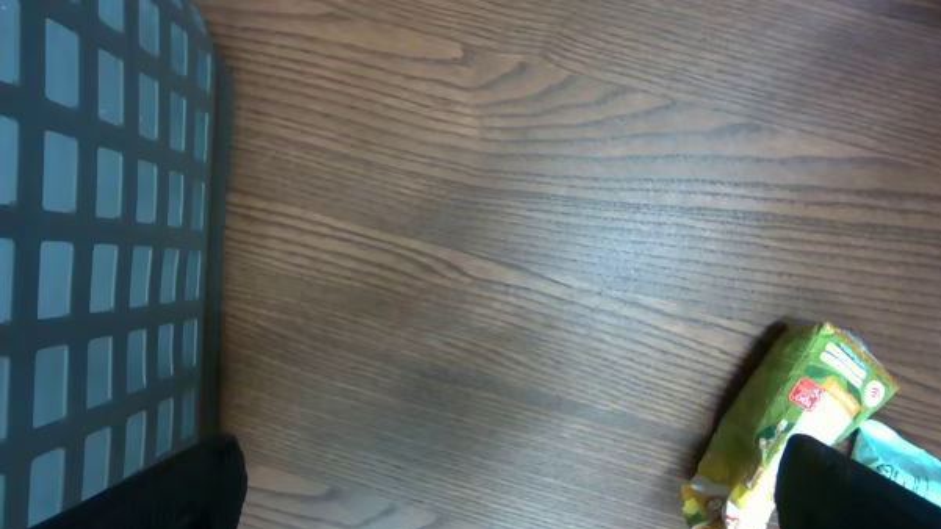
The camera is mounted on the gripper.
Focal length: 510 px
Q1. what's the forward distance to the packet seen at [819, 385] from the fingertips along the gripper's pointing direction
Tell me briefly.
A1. The packet seen at [819, 385]: 14.4cm.

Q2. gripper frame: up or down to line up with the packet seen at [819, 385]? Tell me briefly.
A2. Go down.

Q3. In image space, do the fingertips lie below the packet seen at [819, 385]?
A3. Yes.

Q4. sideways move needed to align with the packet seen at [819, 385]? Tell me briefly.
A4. About 16.6cm right, I think.

